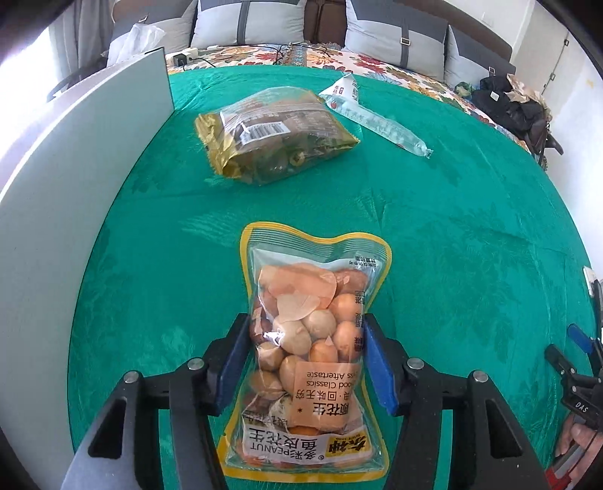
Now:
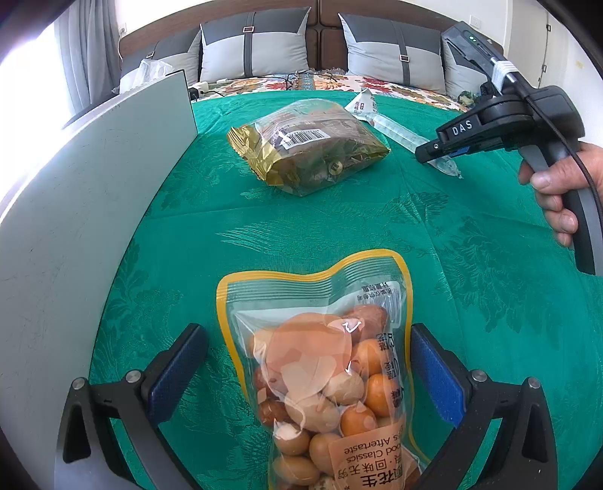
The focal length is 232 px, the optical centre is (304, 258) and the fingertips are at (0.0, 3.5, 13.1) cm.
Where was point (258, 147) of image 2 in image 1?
[221, 137]
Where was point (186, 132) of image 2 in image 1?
[161, 110]
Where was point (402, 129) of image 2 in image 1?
[380, 119]
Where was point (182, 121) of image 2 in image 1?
[158, 100]
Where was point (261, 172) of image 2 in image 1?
[219, 166]
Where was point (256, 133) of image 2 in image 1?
[220, 123]
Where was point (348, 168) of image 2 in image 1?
[311, 158]
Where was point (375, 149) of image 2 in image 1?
[341, 141]
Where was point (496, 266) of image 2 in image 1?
[449, 272]
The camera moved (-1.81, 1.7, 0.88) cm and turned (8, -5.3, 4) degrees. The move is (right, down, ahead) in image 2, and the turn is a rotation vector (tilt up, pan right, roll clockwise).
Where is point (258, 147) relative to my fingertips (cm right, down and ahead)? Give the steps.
In image 1: (221, 137)
Lens distortion: too large to triangulate
Depth ≈ 14.1 cm
Right of the camera ≈ -3.1 cm
Down from the camera ≈ -7.5 cm
Offset = (right, down, depth) − fingertips = (-3.1, -7.5, 14.1) − (0.0, 3.5, 13.1) = (-3.1, -11.0, 1.0) cm
Between the fingers? no
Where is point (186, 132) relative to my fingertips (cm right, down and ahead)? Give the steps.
In image 1: (161, 110)
Lens distortion: too large to triangulate
Depth ≈ 22.2 cm
Right of the camera ≈ -14.2 cm
Down from the camera ≈ -15.2 cm
Offset = (right, down, depth) − fingertips = (-14.2, -15.2, 22.2) − (0.0, 3.5, 13.1) = (-14.2, -18.7, 9.1) cm
Between the fingers? no
